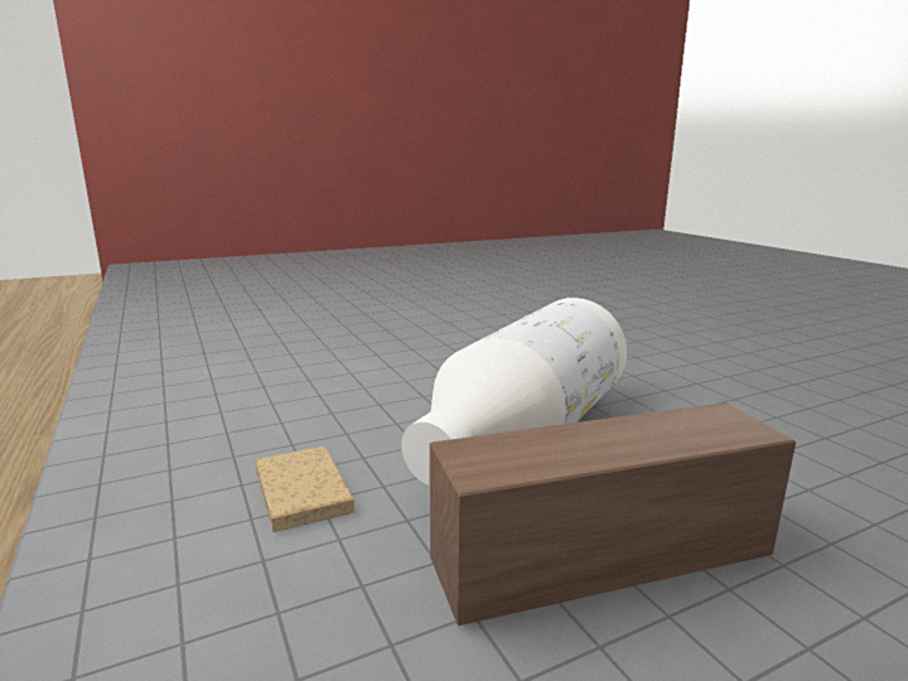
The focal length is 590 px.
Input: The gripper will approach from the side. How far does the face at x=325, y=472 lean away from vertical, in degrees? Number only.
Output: 90
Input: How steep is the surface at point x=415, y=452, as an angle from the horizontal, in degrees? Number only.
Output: 90
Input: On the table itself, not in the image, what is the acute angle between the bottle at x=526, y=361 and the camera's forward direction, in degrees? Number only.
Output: 32
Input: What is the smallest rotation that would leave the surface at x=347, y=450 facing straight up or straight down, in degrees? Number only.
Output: 0
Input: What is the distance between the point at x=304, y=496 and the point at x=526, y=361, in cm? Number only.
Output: 11.9
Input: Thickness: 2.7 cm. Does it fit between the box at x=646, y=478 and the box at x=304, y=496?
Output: yes
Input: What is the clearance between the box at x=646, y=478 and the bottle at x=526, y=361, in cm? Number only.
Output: 1.2
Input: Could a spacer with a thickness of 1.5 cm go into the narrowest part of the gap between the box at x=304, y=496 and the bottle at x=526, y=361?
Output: yes
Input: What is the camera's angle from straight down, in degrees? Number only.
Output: 72
